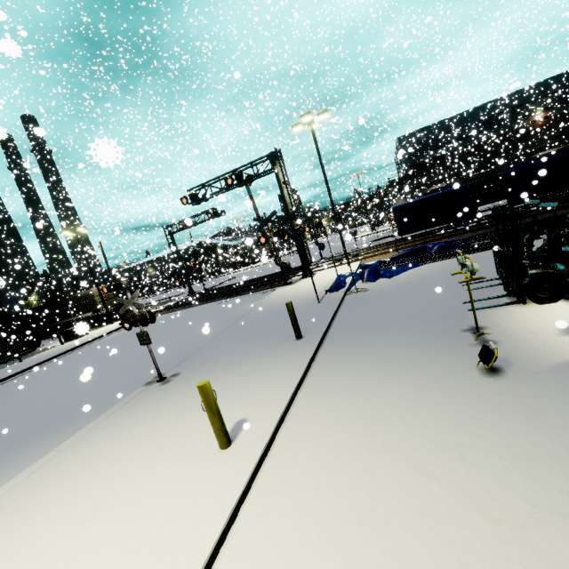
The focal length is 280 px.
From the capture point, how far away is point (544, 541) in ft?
7.91

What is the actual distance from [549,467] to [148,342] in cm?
871

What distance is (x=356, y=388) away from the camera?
214 inches

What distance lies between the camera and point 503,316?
6.50 meters

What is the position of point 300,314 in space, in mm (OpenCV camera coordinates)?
(617, 1181, 11281)

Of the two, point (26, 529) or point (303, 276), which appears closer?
point (26, 529)

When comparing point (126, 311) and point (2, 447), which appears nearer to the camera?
point (2, 447)

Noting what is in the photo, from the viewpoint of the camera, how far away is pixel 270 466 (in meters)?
4.16

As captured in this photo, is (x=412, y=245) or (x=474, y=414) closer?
(x=474, y=414)

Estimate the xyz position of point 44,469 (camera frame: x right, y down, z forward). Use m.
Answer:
(-4.77, 3.68, 5.65)

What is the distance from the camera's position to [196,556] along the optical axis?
3.02 meters

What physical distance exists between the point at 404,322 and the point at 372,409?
376 cm

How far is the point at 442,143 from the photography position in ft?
166

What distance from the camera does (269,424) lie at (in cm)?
489

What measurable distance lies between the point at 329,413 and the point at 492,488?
2422 millimetres

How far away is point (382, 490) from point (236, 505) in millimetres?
1799

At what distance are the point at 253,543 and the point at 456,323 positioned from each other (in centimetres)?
613

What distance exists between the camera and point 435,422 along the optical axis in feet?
13.2

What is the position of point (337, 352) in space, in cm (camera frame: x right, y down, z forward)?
(134, 173, 723)

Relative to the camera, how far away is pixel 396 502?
3.10 meters

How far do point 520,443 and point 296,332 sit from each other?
570 cm

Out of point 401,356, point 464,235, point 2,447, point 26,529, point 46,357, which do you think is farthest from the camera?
point 46,357

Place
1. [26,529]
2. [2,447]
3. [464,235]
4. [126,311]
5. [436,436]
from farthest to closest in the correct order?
[126,311] → [464,235] → [2,447] → [26,529] → [436,436]
